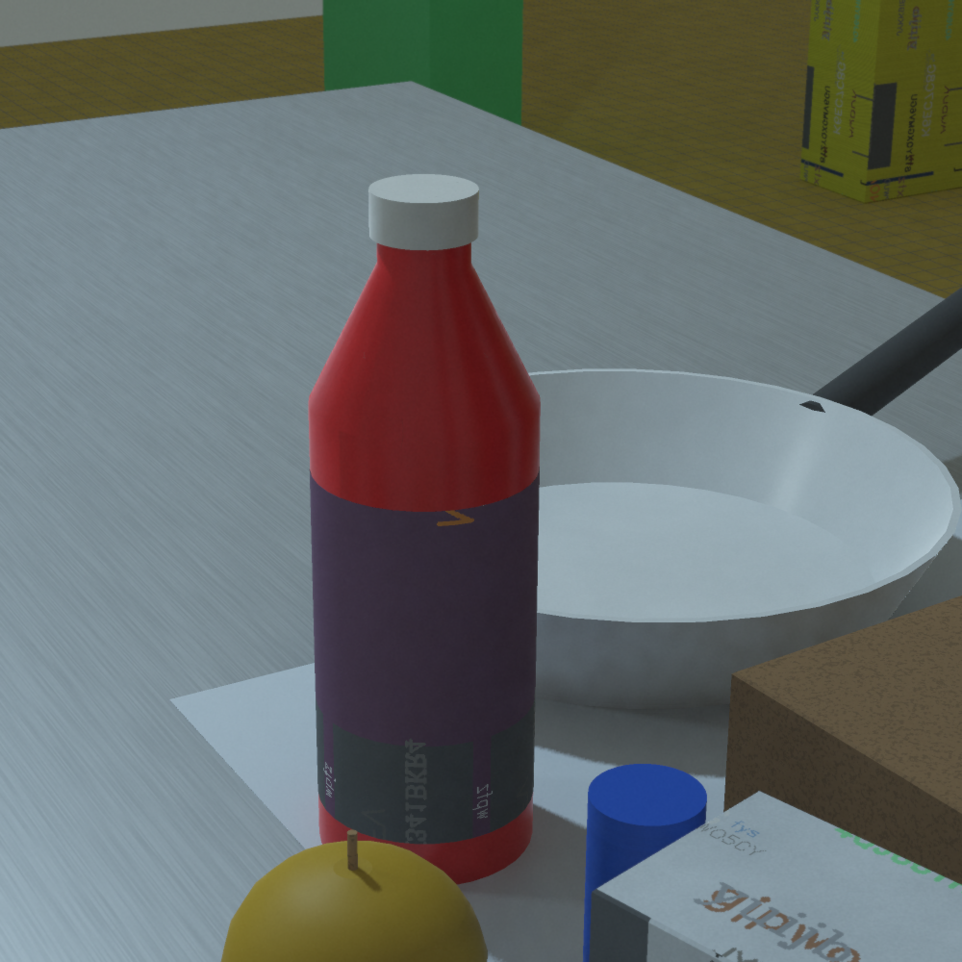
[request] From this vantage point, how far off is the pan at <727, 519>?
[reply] 0.871 meters
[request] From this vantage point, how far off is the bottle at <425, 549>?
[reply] 0.591 meters
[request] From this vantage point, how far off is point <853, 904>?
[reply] 0.475 meters
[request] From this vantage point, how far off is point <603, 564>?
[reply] 0.831 meters
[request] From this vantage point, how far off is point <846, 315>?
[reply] 1.126 meters
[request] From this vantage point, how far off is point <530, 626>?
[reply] 0.624 meters
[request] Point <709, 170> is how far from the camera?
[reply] 4.083 meters
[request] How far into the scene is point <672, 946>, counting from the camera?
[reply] 0.466 meters
